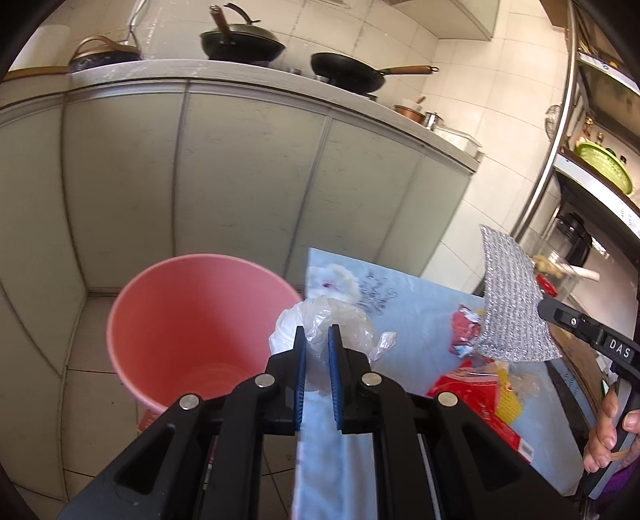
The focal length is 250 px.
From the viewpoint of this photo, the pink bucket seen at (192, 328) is 339 mm away.
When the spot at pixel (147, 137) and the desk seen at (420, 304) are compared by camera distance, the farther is the spot at pixel (147, 137).
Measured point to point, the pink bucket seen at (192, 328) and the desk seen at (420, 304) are 363 mm apart.
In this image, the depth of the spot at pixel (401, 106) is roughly 1056 mm.
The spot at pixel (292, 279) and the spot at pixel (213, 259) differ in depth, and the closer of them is the spot at pixel (213, 259).
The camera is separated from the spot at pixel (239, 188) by 648 mm.
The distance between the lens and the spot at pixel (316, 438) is 168 mm.
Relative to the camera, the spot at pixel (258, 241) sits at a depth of 784 mm.
